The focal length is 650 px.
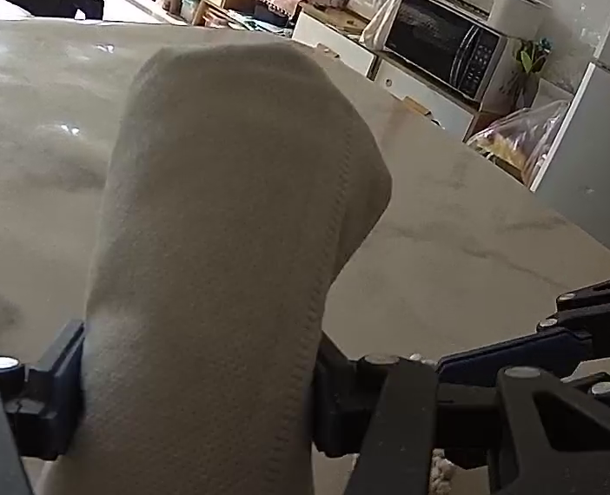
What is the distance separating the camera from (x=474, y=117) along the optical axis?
218.8 cm

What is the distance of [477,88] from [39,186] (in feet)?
6.806

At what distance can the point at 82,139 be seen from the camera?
33.7cm

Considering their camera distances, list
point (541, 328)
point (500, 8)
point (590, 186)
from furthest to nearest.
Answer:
point (500, 8)
point (590, 186)
point (541, 328)

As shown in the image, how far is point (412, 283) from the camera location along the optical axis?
1.120 ft

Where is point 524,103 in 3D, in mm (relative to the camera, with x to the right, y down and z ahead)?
(818, -501, 2239)

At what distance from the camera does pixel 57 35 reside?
17.84 inches

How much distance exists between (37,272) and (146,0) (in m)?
3.620

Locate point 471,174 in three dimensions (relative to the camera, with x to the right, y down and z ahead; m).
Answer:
(0.137, -0.056, 0.514)

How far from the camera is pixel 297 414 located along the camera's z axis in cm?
10.9

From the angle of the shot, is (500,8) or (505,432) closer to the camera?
(505,432)

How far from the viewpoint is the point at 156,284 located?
11.1 centimetres

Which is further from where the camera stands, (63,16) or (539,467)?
(63,16)

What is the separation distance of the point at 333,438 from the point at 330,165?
0.051 metres

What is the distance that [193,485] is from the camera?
9.9 centimetres

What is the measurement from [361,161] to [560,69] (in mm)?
2392

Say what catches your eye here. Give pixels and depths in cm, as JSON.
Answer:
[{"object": "folded beige cloth shopping bag", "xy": [232, 215], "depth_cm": 11.4}]

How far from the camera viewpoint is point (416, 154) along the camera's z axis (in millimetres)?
509
